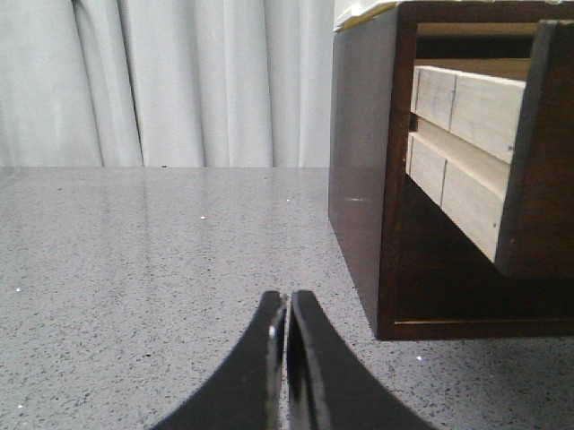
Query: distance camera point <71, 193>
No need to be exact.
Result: approx. 25 inches
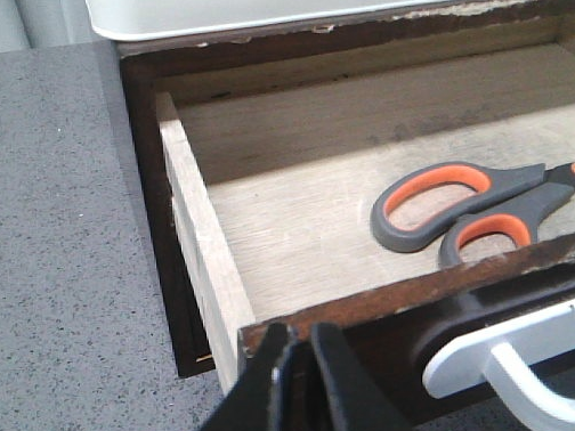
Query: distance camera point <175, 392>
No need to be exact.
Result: approx. 13 inches
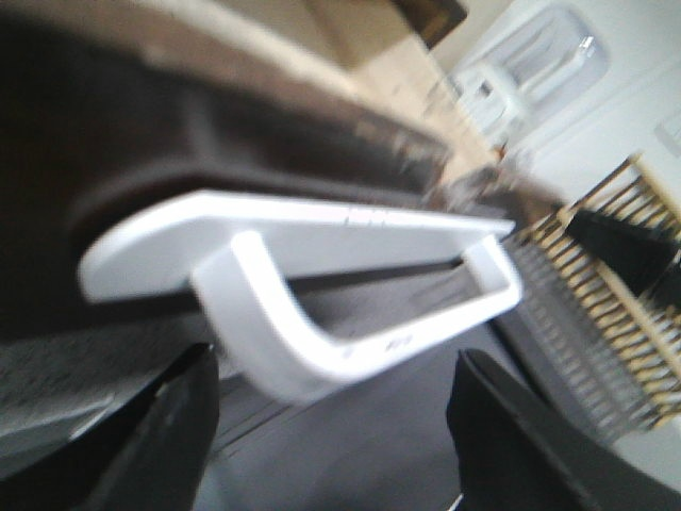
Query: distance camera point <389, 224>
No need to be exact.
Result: approx. 5 inches
